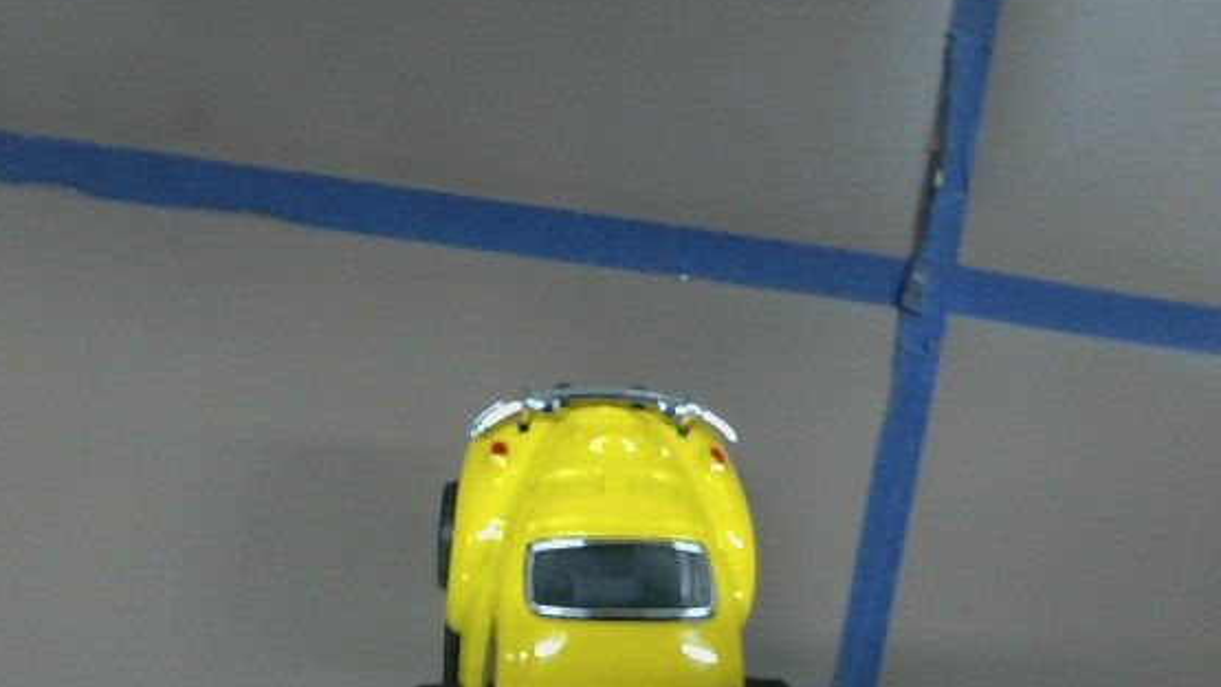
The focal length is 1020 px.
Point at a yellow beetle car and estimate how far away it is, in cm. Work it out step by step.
Position in the image: (597, 547)
Endpoints: (456, 644), (740, 644)
Span in pixels = 740 - 456 = 284 px
Real span ~ 4.0 cm
Depth = focal length * real span / span in pixels = 1020 * 4.0 / 284 = 14.4 cm
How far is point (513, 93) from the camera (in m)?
0.193
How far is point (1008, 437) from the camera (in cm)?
21.3
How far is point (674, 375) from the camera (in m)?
0.204
